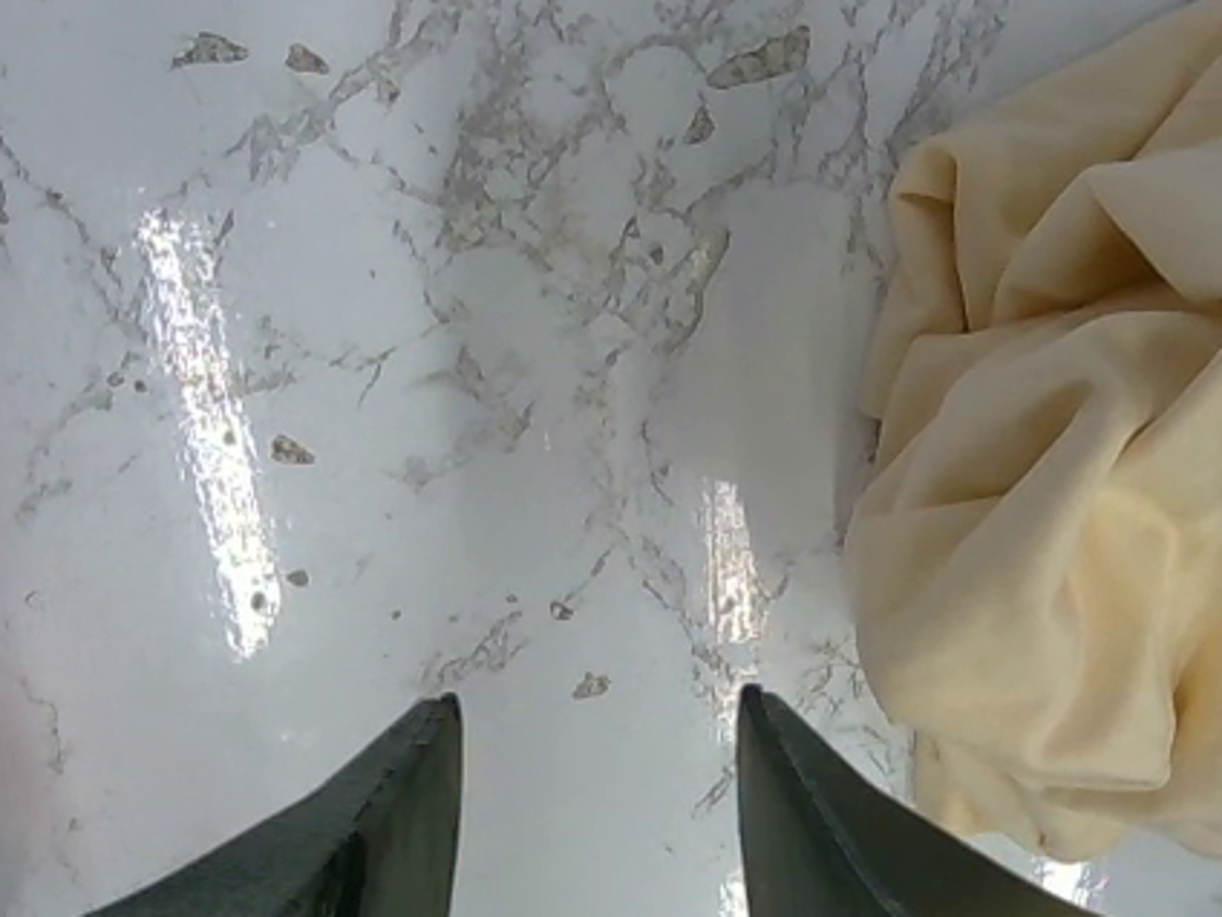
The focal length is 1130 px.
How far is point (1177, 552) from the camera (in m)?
0.215
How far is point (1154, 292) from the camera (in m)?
0.219
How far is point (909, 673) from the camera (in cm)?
21.7
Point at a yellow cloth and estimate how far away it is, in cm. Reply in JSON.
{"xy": [1183, 526], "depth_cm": 20.7}
